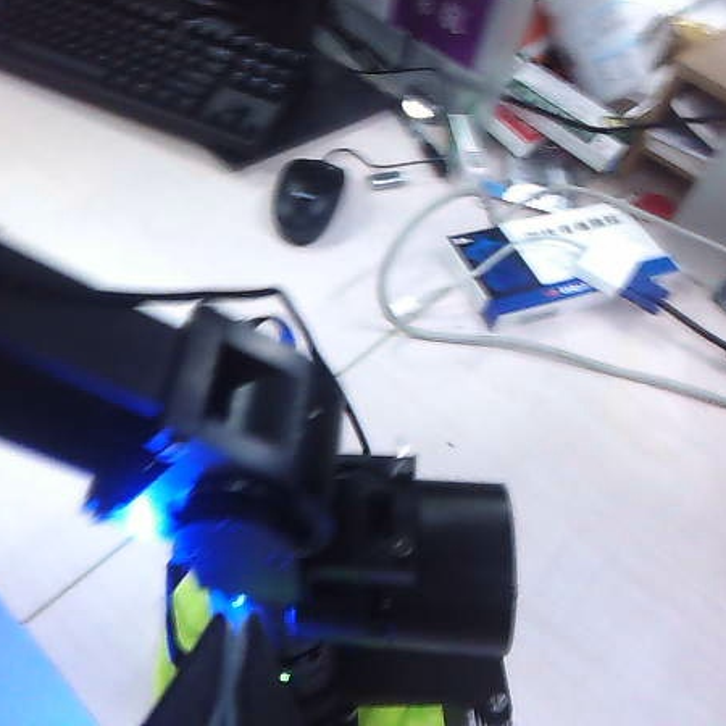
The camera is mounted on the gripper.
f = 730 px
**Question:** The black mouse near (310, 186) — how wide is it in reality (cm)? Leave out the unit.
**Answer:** 6

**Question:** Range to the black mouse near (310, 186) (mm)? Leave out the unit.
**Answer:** 655

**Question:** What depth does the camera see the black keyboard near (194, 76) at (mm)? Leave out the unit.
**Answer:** 722

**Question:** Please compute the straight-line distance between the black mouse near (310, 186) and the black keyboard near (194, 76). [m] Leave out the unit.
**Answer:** 0.18

